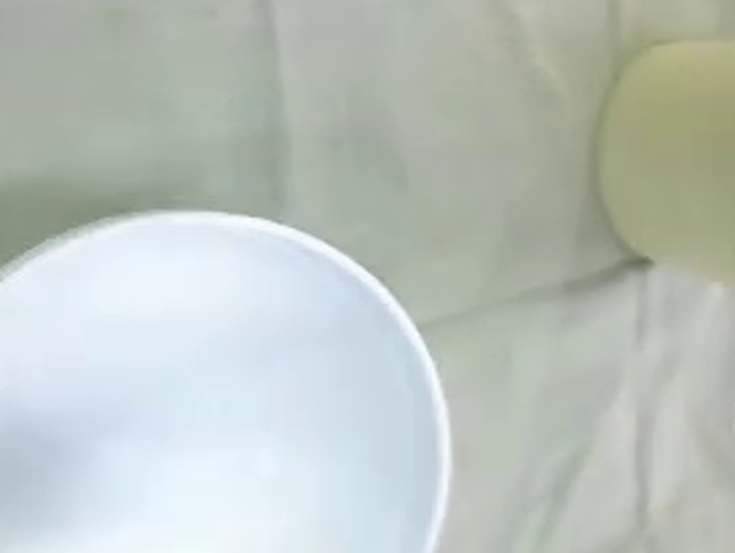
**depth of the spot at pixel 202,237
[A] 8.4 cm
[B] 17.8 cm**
B

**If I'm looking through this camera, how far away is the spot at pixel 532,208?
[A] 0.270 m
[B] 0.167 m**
A

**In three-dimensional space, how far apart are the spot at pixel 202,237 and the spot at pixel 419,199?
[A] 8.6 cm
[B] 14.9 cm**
A

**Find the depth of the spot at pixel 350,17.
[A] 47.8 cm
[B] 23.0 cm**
B

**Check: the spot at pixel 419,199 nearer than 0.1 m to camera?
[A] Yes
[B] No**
B

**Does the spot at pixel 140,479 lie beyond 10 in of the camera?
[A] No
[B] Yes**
A

